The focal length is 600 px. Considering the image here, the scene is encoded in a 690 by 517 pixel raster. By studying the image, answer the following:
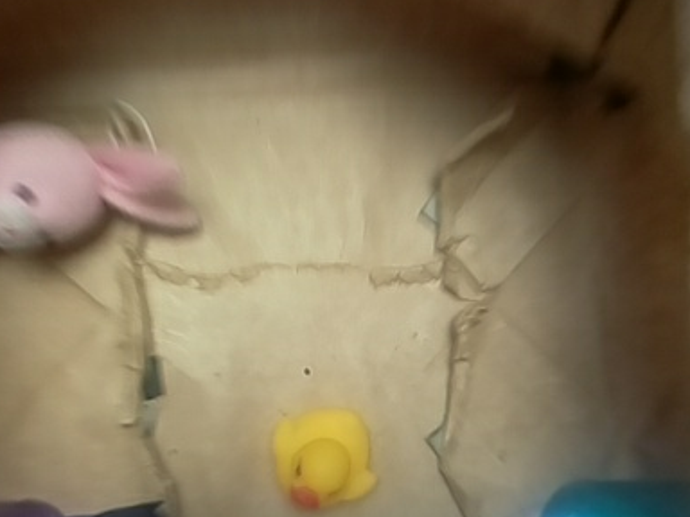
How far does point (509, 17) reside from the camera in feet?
0.617

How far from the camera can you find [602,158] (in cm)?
21.2

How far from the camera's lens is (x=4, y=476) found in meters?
0.180

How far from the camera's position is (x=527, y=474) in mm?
199

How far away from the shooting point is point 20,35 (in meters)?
0.186

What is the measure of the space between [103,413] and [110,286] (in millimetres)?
43

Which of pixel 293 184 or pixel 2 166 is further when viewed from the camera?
pixel 293 184

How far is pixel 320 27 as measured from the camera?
208mm

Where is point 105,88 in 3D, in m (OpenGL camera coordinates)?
(-0.083, 0.060, -0.205)

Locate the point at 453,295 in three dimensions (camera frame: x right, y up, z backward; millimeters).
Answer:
(38, -13, -209)

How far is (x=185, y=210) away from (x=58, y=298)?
5.3 cm

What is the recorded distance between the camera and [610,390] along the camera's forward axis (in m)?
0.205

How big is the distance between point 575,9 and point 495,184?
0.214 ft

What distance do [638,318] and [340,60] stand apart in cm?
13.4

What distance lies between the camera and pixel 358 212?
211mm

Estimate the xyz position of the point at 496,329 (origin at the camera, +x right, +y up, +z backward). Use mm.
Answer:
(52, -24, -207)

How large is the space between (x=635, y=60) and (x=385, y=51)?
85 mm

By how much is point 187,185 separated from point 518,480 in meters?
0.152

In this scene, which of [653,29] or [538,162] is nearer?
[653,29]

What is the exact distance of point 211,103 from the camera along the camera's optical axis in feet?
0.692
